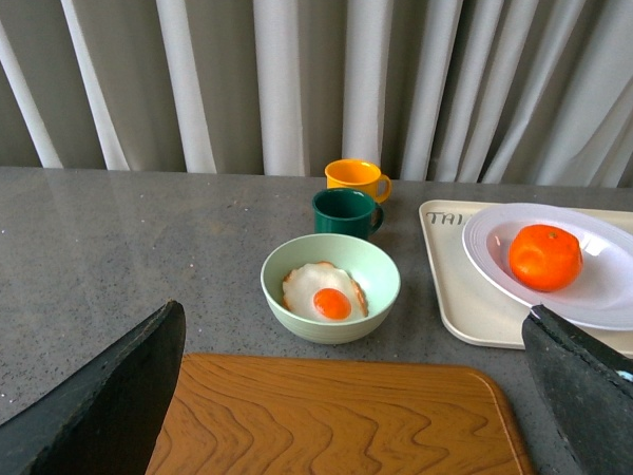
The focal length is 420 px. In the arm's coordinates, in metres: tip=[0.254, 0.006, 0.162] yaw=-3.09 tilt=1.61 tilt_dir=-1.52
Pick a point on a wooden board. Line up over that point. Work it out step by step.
Wooden board: pixel (336, 417)
Spot straight below the gripper: below the picture
Error right in the picture ~ 0.016 m
Error up in the picture ~ 0.131 m
Picture right, in the arm's axes = (cos(yaw), sin(yaw)) = (cos(-3.09), sin(-3.09)) = (-0.999, -0.052)
Picture up, in the arm's axes = (-sin(yaw), cos(yaw)) = (0.052, -0.999)
Move = error right * picture right + error up * picture up = 0.016 * (-0.999, -0.052) + 0.131 * (0.052, -0.999) = (-0.009, -0.132) m
New position = tip + move = (0.254, 0.006) + (-0.009, -0.132) = (0.245, -0.126) m
Length of the move = sqrt((-0.009)**2 + (-0.132)**2) = 0.132 m
Lined up to begin with (within 0.02 m)? 0.132 >= 0.02, so no
